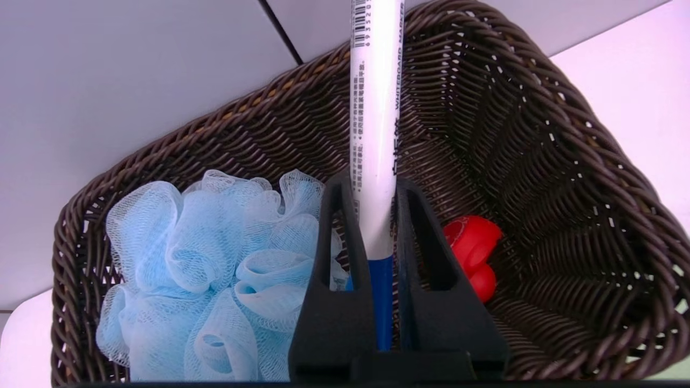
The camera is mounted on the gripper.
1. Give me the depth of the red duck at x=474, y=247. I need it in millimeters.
Depth: 191 mm.
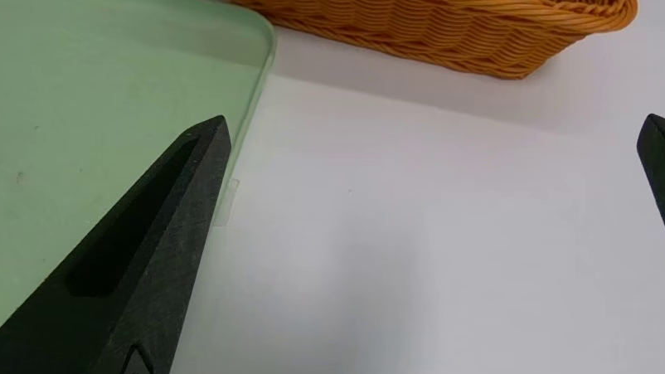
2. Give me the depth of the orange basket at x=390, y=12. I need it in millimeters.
Depth: 331 mm.
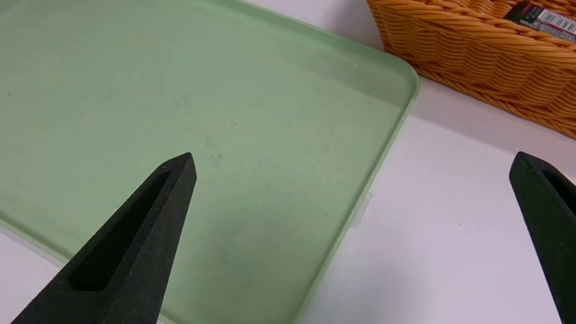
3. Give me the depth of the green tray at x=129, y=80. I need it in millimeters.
Depth: 351 mm.
